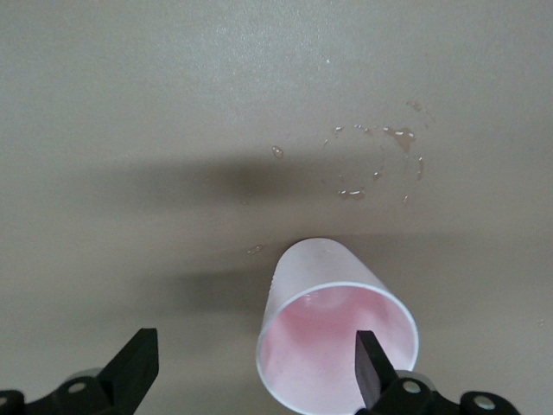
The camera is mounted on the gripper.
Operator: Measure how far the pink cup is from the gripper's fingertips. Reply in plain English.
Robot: 8.3 centimeters, roughly.
